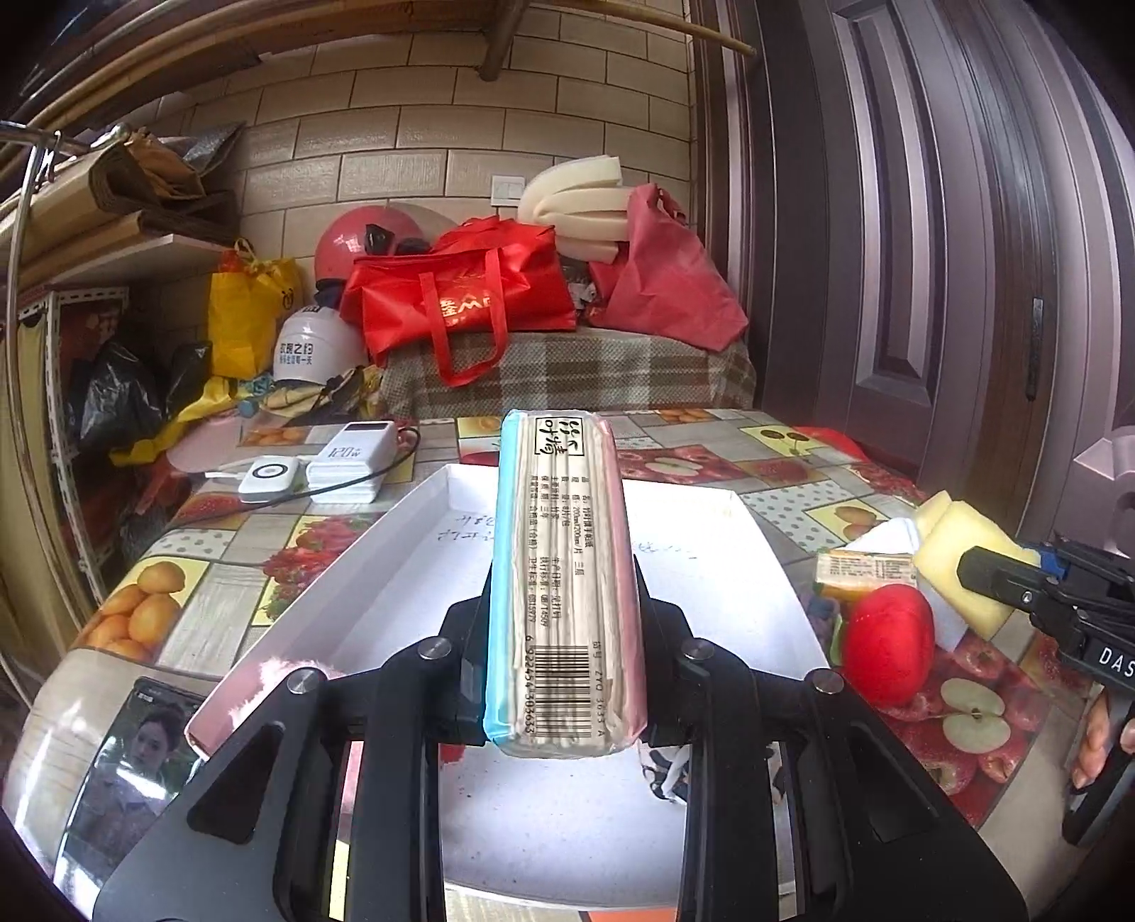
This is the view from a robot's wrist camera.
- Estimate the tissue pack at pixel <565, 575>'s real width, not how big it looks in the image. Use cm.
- 2.7 cm or so.
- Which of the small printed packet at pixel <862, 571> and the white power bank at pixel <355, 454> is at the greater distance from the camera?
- My answer is the white power bank.
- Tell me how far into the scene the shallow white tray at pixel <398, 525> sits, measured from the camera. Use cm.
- It's roughly 29.0 cm from the lens.
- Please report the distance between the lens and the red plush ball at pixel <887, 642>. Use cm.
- It's about 15.5 cm away.
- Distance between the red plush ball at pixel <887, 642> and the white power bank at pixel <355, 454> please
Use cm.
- 43.8 cm or so.
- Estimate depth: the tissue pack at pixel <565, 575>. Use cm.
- Depth: 7.8 cm.
